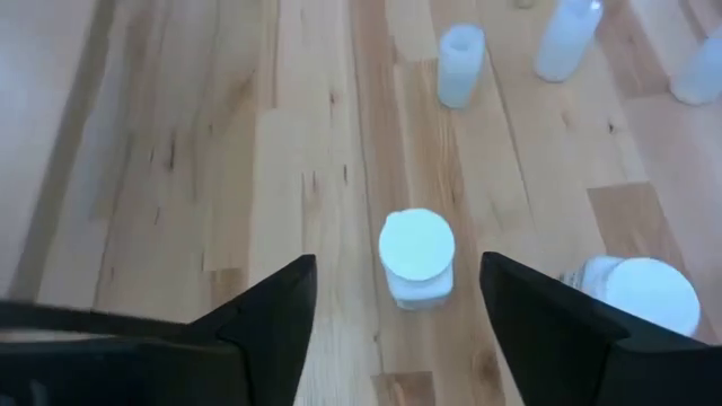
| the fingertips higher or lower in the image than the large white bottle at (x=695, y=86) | Lower |
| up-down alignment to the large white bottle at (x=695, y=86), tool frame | 1.9 inches up |
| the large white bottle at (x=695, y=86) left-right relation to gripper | Right |
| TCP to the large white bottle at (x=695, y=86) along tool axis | 7.6 inches |
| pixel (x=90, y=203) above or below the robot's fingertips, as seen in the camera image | Above |
